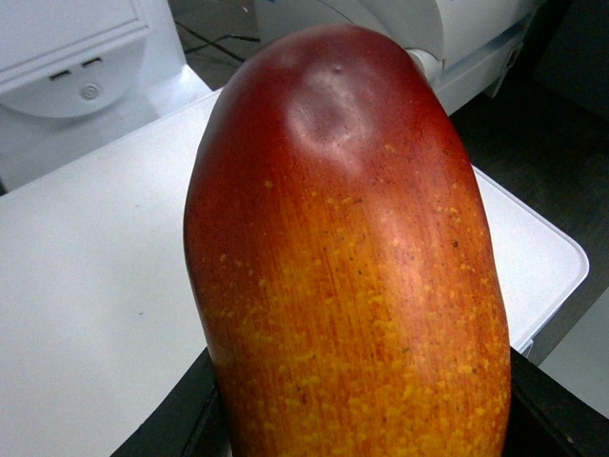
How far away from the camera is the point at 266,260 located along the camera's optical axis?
6.2cm

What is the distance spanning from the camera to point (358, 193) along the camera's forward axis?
0.062m

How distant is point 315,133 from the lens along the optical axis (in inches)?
2.54

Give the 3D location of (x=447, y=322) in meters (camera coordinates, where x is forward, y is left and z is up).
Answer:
(0.067, -0.023, -0.015)

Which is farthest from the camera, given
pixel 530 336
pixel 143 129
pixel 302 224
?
pixel 143 129

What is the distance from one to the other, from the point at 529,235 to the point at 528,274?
28mm

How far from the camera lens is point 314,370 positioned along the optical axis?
2.39 inches

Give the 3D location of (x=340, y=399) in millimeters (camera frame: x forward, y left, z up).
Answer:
(60, -4, -25)

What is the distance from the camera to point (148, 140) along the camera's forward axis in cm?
29.1

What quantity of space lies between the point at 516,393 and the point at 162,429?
0.062 meters

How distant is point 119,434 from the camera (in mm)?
141

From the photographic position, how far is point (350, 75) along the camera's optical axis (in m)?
0.069

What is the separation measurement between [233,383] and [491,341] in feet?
0.155

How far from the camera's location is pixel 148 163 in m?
0.284

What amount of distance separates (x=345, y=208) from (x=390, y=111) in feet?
0.067

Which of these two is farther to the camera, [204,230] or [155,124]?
[155,124]

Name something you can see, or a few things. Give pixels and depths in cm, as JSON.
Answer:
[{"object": "dark red mango", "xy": [352, 268], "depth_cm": 6.0}]
